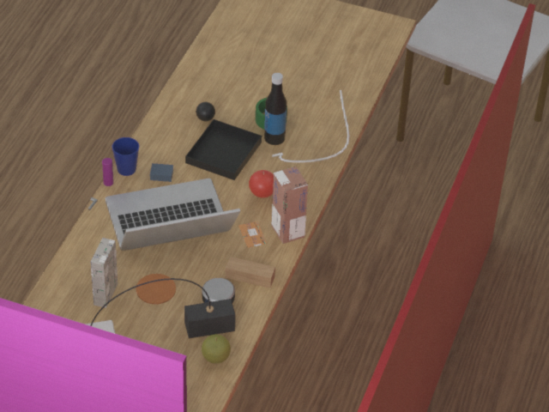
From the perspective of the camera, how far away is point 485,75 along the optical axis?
17.803ft

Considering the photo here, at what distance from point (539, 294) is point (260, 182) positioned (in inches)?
55.10

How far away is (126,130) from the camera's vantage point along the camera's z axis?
5845 millimetres

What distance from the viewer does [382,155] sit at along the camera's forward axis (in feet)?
19.01

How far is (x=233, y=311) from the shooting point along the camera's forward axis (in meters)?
4.01

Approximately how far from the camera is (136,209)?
4.33 m

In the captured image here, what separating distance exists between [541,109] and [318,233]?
1.03 meters

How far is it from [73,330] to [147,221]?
3.015 feet

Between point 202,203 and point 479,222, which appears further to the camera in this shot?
point 479,222

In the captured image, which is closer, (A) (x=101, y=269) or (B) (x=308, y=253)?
(A) (x=101, y=269)

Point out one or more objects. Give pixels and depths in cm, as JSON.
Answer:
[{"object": "box", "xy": [104, 272], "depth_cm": 400.1}, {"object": "block", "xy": [161, 172], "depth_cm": 442.3}]

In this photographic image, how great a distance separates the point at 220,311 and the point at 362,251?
151.1 centimetres

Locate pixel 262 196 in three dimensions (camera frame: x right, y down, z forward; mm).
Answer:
(-34, -25, 4373)

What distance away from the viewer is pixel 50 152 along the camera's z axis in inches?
226.40

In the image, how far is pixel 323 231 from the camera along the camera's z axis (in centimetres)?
551.4

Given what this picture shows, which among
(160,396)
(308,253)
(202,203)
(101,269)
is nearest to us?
(160,396)

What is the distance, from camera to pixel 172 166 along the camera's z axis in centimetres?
444.4

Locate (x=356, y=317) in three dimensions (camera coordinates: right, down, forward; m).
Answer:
(0.268, 0.364, 5.240)
